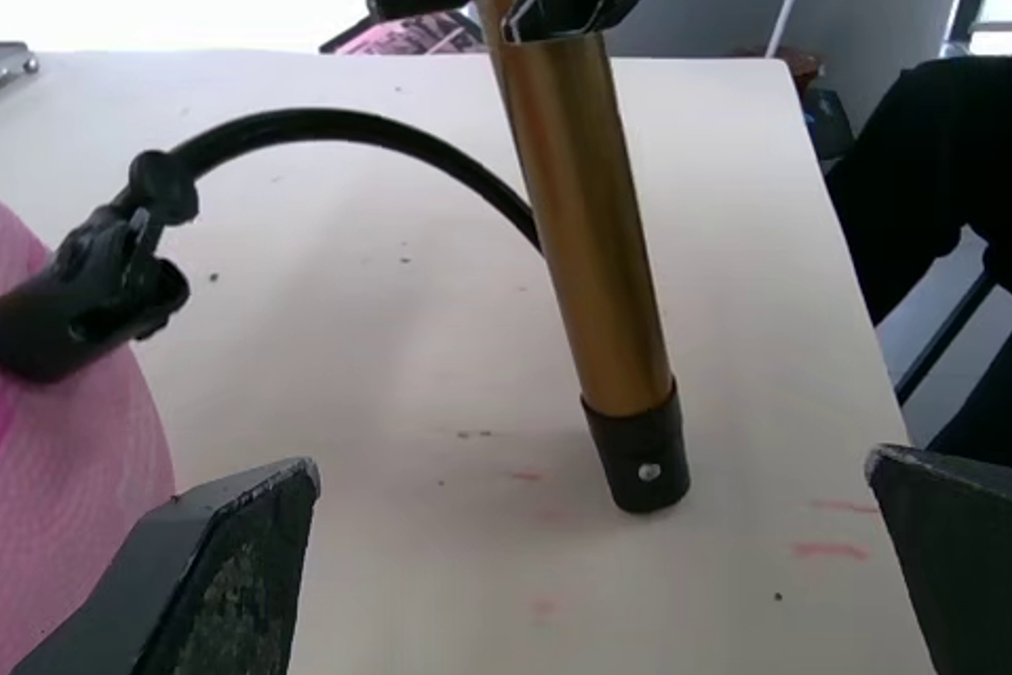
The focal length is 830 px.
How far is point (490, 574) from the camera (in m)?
0.246
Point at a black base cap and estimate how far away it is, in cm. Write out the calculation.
Position in the image: (639, 448)
Endpoints: (602, 461), (685, 444)
Size in the image = sqrt((685 - 602)**2 + (461 - 444)**2) = 85 px
Physical size ~ 2.6 cm
Depth = focal length * physical size / size in the image = 830 * 2.6 / 85 = 25.4 cm
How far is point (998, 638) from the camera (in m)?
0.077
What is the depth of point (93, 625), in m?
0.062
